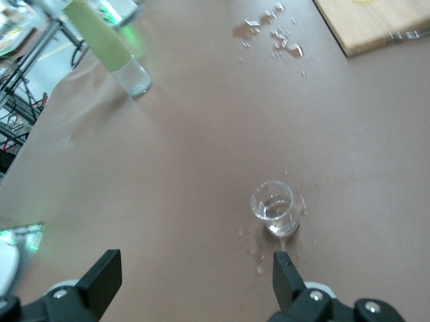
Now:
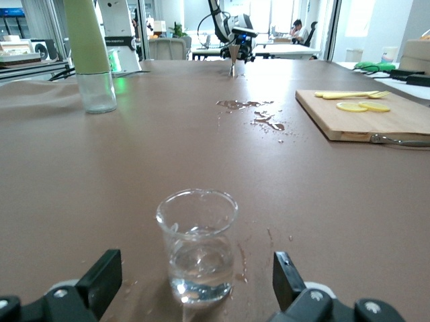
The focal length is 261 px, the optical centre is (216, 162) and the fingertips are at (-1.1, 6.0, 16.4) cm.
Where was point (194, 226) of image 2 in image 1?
[271, 195]
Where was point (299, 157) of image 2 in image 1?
[323, 90]
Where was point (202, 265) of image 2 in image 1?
[280, 212]
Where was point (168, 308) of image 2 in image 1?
[272, 240]
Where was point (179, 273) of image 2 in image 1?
[271, 224]
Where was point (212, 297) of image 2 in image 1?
[292, 229]
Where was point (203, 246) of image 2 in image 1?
[278, 203]
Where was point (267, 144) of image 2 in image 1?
[293, 84]
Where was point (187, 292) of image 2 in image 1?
[278, 231]
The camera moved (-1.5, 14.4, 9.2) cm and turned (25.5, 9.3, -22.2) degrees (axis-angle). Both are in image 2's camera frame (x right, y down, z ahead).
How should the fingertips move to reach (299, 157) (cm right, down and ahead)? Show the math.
Match in image 1: (323, 90)
Lens distortion: small
Corrected for the turn = (323, 90) rotated by (-25.5, -9.3, 22.2) degrees = (273, 242)
Parallax in y = 242 − 157 = 85 px
Pixels from centre = 242 − 162 = 80 px
Depth = (focal length × move down − pixels from centre × move ahead) / parallax = (261 × 14.4 − 80 × 9.2) / 85 = (3758.4 − 736) / 85 = 3022.4 / 85 = 35.6 cm
Right of the camera = (x − centre x) × depth / focal length = (299 − 216) × 35.6 / 261 = 11.3 cm
Down from the camera = (y − centre y) × depth / focal length = (157 − 162) × 35.6 / 261 = -0.7 cm
From the fingertips = (right, down, depth) − fingertips = (11.3, -0.7, 35.6) − (-1.1, 6.0, 16.4) = (12.4, -6.7, 19.2) cm
If I closed now, would that point be between the fingertips? no
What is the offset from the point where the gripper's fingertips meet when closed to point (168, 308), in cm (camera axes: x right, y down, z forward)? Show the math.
Match in image 1: (272, 240)
Lens distortion: small
Corrected for the turn = (272, 240) rotated by (-25.5, -9.3, 22.2) degrees = (169, 406)
Parallax in y = 406 − 308 = 98 px
Pixels from centre = 406 − 162 = 244 px
Depth = (focal length × move down − pixels from centre × move ahead) / parallax = (261 × 14.4 − 244 × 9.2) / 98 = (3758.4 − 2244.8) / 98 = 1513.6 / 98 = 15.4 cm
Right of the camera = (x − centre x) × depth / focal length = (168 − 216) × 15.4 / 261 = -2.8 cm
Down from the camera = (y − centre y) × depth / focal length = (308 − 162) × 15.4 / 261 = 8.6 cm
From the fingertips = (right, down, depth) − fingertips = (-2.8, 8.6, 15.4) − (-1.1, 6.0, 16.4) = (-1.7, 2.6, -1.0) cm
If I closed now, would that point be between the fingertips? no
